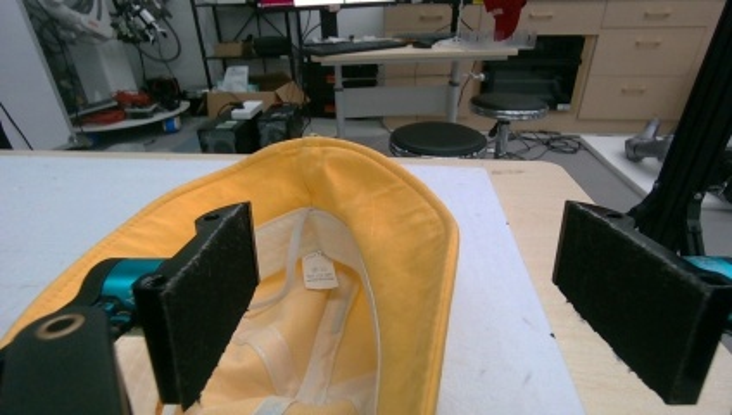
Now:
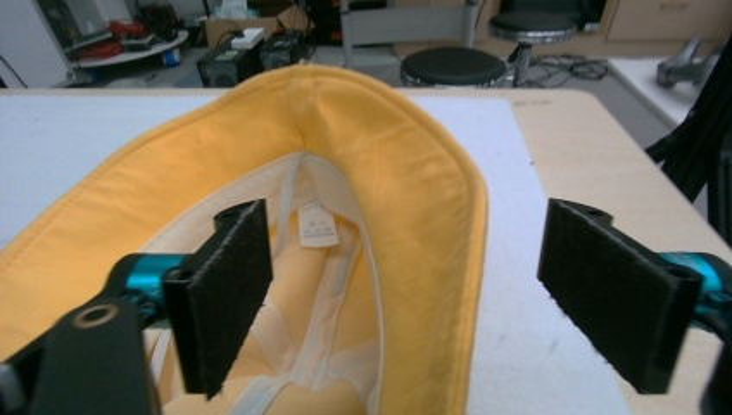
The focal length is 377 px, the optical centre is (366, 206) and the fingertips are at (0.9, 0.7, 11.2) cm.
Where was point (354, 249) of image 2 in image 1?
[352, 293]
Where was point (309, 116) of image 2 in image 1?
[317, 177]
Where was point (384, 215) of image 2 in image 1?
[380, 254]
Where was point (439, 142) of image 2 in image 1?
[423, 198]
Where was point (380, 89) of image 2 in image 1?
[376, 156]
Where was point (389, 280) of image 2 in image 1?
[385, 303]
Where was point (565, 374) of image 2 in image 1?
[538, 403]
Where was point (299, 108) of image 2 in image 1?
[309, 170]
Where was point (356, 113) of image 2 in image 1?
[357, 175]
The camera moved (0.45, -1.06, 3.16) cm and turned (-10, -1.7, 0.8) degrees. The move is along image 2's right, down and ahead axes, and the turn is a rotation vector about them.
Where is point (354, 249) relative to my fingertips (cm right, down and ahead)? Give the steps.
In image 1: (352, 293)
Lens distortion: small
Corrected for the turn = (352, 293) rotated by (10, 1.7, -0.8) degrees = (364, 226)
Shift in y = 226 − 249 = -23 px
Pixels from centre = 226 − 206 = 20 px
Depth = (focal length × move down − pixels from centre × move ahead) / shift = (377 × (-1.06) − 20 × 3.16) / (-23) = (-399.62 − 63.2) / (-23) = -462.82 / (-23) = 20.1 cm
Right of the camera = (x − centre x) × depth / focal length = (354 − 366) × 20.1 / 377 = -0.6 cm
Down from the camera = (y − centre y) × depth / focal length = (249 − 206) × 20.1 / 377 = 2.3 cm
Offset = (right, down, depth) − fingertips = (-0.6, 2.3, 20.1) − (0.9, 0.7, 11.2) = (-1.5, 1.6, 8.9) cm
Between the fingers? no
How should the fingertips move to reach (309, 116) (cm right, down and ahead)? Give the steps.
In image 1: (317, 177)
Lens distortion: small
Corrected for the turn = (317, 177) rotated by (10, 1.7, -0.8) degrees = (326, 110)
Shift in x = 326 − 309 = 17 px
Pixels from centre = 326 − 366 = -40 px
Depth = (focal length × move right − pixels from centre × move ahead) / shift = (377 × 0.45 − (-40) × 3.16) / 17 = (169.65 − (-126.4)) / 17 = 296.05 / 17 = 17.4 cm
Right of the camera = (x − centre x) × depth / focal length = (309 − 366) × 17.4 / 377 = -2.6 cm
Down from the camera = (y − centre y) × depth / focal length = (116 − 206) × 17.4 / 377 = -4.2 cm
Offset = (right, down, depth) − fingertips = (-2.6, -4.2, 17.4) − (0.9, 0.7, 11.2) = (-3.5, -4.9, 6.2) cm
Between the fingers? no
